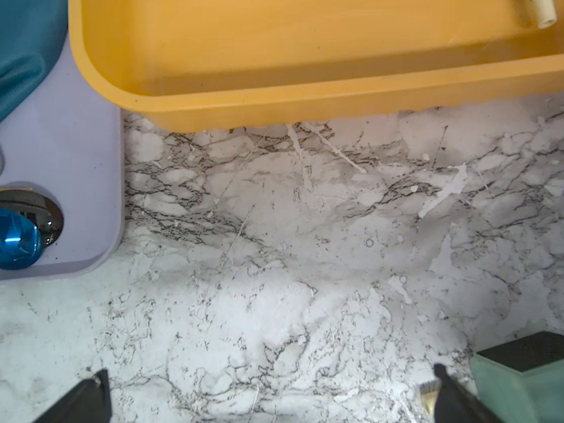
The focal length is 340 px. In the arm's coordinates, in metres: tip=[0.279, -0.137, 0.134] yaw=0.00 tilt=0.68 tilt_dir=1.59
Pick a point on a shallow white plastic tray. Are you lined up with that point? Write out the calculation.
Shallow white plastic tray: at (59, 138)
Going straight down, the gripper lands at: (265, 329)
Error right in the picture ≈ -0.150 m
Error up in the picture ≈ 0.124 m
Picture right, in the arm's axes = (cos(yaw), sin(yaw)) = (cos(0.00), sin(0.00)) = (1.000, 0.000)
Picture up, in the arm's axes = (-sin(yaw), cos(yaw)) = (0.000, 1.000)
Move = error right × picture right + error up × picture up = -0.150 × (1.000, 0.000) + 0.124 × (0.000, 1.000) = (-0.150, 0.124) m
New position = tip + move = (0.279, -0.137) + (-0.150, 0.124) = (0.129, -0.013) m
Length of the move = √((-0.150)² + 0.124²) = 0.195 m
Lined up (within 0.02 m)? 0.195 ≥ 0.02, so no
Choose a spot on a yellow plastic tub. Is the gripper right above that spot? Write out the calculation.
Yellow plastic tub: at (256, 7)
Going straight down, the gripper lands at: (265, 329)
Error right in the picture ≈ -0.006 m
Error up in the picture ≈ 0.218 m
Picture right, in the arm's axes = (cos(yaw), sin(yaw)) = (cos(0.00), sin(0.00)) = (1.000, 0.000)
Picture up, in the arm's axes = (-sin(yaw), cos(yaw)) = (0.000, 1.000)
Move = error right × picture right + error up × picture up = -0.006 × (1.000, 0.000) + 0.218 × (0.000, 1.000) = (-0.006, 0.218) m
New position = tip + move = (0.279, -0.137) + (-0.006, 0.218) = (0.273, 0.081) m
Length of the move = √((-0.006)² + 0.218²) = 0.218 m
Lined up (within 0.02 m)? 0.218 ≥ 0.02, so no
